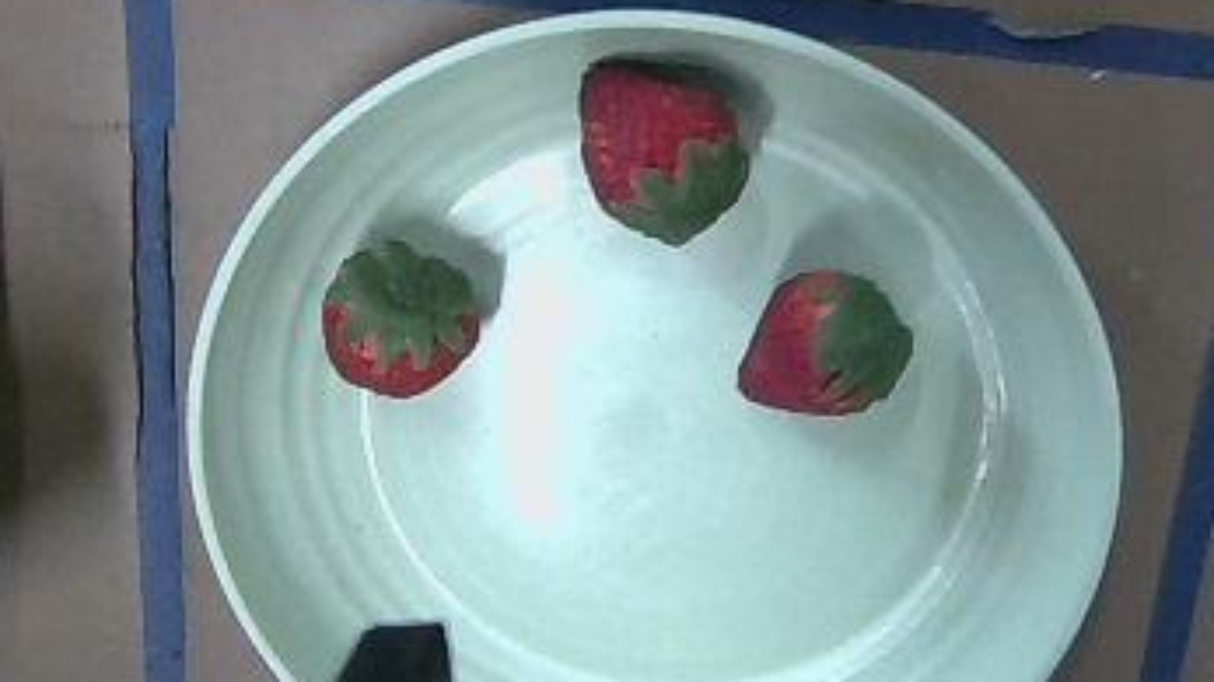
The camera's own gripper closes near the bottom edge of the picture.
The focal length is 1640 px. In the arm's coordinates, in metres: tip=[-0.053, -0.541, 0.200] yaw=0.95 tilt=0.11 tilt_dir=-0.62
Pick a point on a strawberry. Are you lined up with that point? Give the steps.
Strawberry: pixel (823, 354)
Spot straight below the gripper: (901, 161)
Gap right in the image ≈ -0.016 m
Gap up in the image ≈ -0.035 m
Image right, in the arm's axes = (cos(yaw), sin(yaw)) = (cos(0.95), sin(0.95)) = (0.582, 0.813)
Image up, in the arm's axes = (-sin(yaw), cos(yaw)) = (-0.813, 0.582)
Move = gap right × image right + gap up × image up = -0.016 × (0.582, 0.813) + (-0.035) × (-0.813, 0.582) = (0.019, -0.033) m
Goal = tip + move = (-0.053, -0.541) + (0.019, -0.033) = (-0.034, -0.574) m
Length of the move = √(0.019² + (-0.033)²) = 0.038 m
Lined up (within 0.02 m)? 0.038 ≥ 0.02, so no
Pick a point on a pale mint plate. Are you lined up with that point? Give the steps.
Pale mint plate: pixel (739, 624)
Spot straight below the gripper: (901, 161)
Gap right in the image ≈ -0.037 m
Gap up in the image ≈ -0.114 m
Image right, in the arm's axes = (cos(yaw), sin(yaw)) = (cos(0.95), sin(0.95)) = (0.582, 0.813)
Image up, in the arm's axes = (-sin(yaw), cos(yaw)) = (-0.813, 0.582)
Move = gap right × image right + gap up × image up = -0.037 × (0.582, 0.813) + (-0.114) × (-0.813, 0.582) = (0.071, -0.096) m
Goal = tip + move = (-0.053, -0.541) + (0.071, -0.096) = (0.018, -0.637) m
Length of the move = √(0.071² + (-0.096)²) = 0.119 m
Lined up (within 0.02 m)? 0.119 ≥ 0.02, so no
